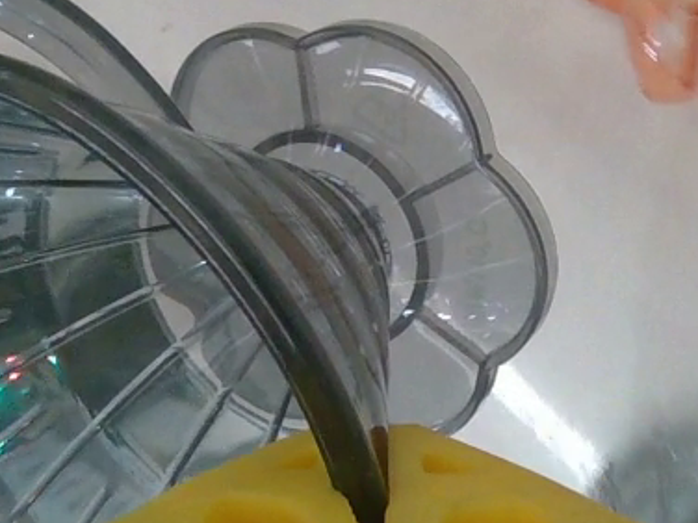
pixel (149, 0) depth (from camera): 37.7 cm
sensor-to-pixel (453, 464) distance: 8.1 cm
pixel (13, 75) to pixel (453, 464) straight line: 6.4 cm
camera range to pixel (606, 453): 26.0 cm
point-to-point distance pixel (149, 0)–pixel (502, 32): 20.1 cm
